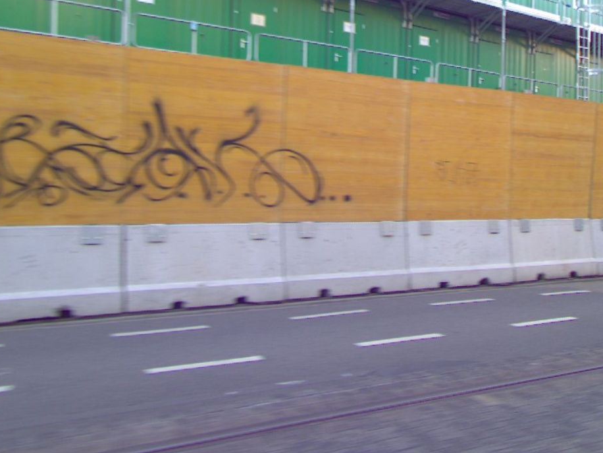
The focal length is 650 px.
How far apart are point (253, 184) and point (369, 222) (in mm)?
1866

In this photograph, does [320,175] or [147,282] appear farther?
[320,175]

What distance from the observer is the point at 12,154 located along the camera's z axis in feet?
24.0

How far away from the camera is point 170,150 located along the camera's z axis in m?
8.09

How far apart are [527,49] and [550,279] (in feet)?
34.9

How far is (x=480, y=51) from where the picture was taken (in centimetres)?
1790

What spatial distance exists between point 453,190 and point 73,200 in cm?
548

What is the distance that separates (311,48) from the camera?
49.4 ft

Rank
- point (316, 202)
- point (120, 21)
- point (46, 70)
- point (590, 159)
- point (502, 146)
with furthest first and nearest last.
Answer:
1. point (120, 21)
2. point (590, 159)
3. point (502, 146)
4. point (316, 202)
5. point (46, 70)

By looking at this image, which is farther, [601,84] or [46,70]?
[601,84]

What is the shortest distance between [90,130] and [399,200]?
438 cm

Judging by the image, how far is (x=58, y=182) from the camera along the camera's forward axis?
7570 millimetres

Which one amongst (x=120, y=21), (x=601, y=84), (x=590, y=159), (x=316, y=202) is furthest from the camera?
(x=601, y=84)

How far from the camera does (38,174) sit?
293 inches

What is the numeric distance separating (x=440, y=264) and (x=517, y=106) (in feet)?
9.47

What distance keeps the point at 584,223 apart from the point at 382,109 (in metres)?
4.68

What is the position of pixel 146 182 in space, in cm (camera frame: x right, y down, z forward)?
(-184, -51, 799)

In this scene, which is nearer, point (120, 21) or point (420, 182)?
point (420, 182)

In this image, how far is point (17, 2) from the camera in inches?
469

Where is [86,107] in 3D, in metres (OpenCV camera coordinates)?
(-2.42, -1.31, 7.57)

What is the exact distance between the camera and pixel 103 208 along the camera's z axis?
7800 millimetres

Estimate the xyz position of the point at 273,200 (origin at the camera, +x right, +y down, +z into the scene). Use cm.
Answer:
(-35, -33, 867)

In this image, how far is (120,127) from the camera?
776 cm
